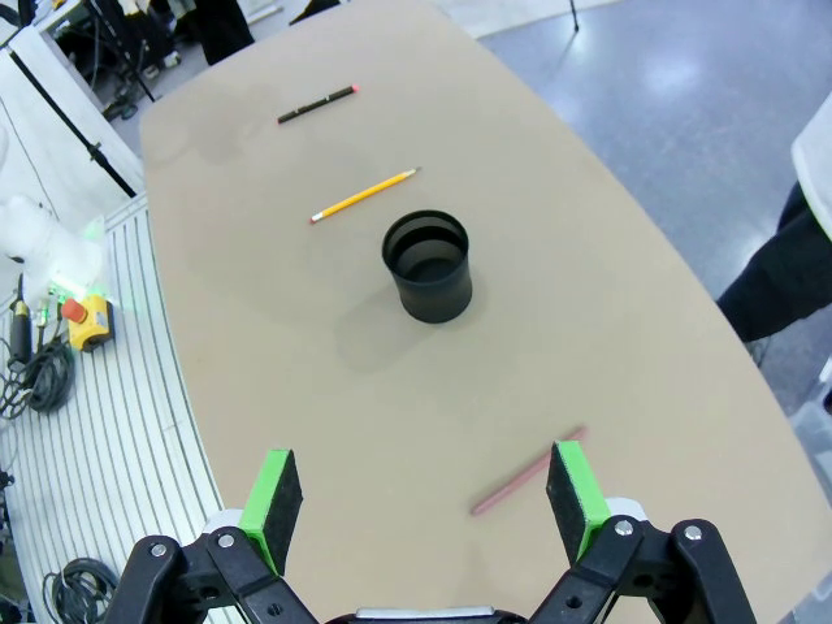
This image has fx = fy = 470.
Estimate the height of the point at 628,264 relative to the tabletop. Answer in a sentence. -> Its height is 0.0 cm.
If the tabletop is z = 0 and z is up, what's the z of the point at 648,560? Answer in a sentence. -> Its height is 37.5 cm.
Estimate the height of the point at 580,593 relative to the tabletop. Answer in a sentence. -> Its height is 38.6 cm.
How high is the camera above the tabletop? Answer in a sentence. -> The camera is at 48.0 cm.
